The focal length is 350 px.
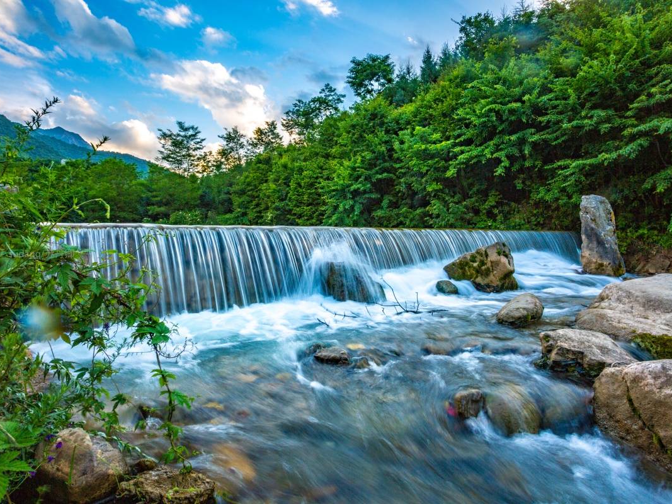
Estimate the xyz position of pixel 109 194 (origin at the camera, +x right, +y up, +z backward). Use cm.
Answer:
(-1434, 364, -2258)

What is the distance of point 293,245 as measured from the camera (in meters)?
8.07

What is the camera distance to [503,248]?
783 cm

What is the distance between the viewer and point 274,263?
7617 mm

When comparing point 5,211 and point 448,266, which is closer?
point 5,211

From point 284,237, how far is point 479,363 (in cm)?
540

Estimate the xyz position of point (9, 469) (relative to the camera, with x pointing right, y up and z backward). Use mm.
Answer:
(-818, -545, -902)

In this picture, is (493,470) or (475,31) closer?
(493,470)

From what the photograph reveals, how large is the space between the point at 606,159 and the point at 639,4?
17.9 feet

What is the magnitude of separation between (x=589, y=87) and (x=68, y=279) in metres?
13.5

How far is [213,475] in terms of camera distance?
6.82 feet

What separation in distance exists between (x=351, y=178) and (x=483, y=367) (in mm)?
16461

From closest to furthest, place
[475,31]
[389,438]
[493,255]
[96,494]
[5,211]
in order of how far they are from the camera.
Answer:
[5,211], [96,494], [389,438], [493,255], [475,31]

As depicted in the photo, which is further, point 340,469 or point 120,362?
point 120,362

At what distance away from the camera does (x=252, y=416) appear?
2953mm

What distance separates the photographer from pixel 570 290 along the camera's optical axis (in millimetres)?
7689

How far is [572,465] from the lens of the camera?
242 cm

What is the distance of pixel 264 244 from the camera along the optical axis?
25.7 ft

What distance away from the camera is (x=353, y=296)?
7003 millimetres

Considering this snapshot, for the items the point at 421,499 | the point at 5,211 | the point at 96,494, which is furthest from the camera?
the point at 421,499

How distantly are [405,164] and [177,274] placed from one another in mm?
13116

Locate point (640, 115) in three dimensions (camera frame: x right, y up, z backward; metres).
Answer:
(8.93, 4.00, -9.80)

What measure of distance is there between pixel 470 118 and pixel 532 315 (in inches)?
434
